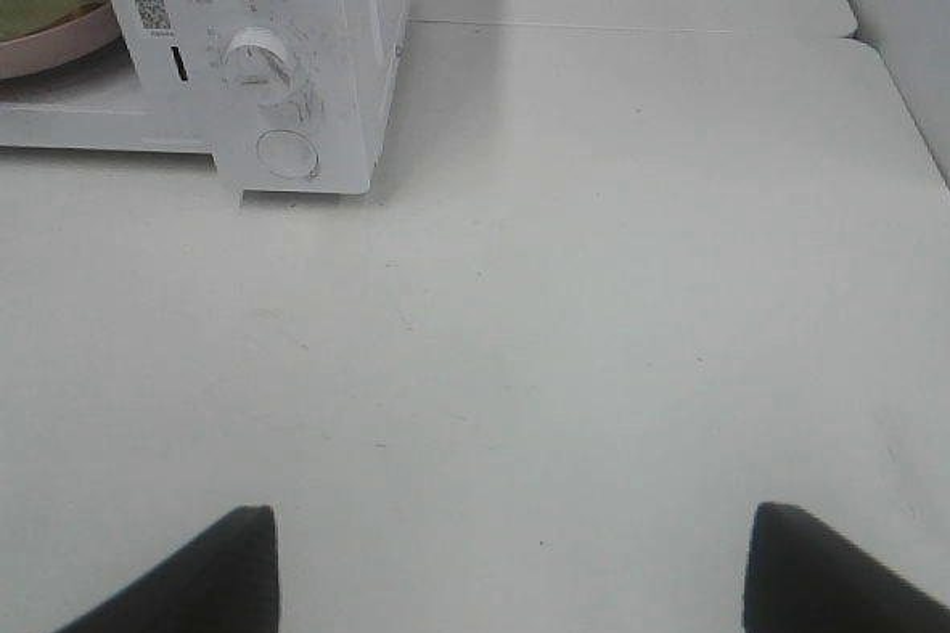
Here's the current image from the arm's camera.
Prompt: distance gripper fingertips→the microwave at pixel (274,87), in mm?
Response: Something like 384 mm.

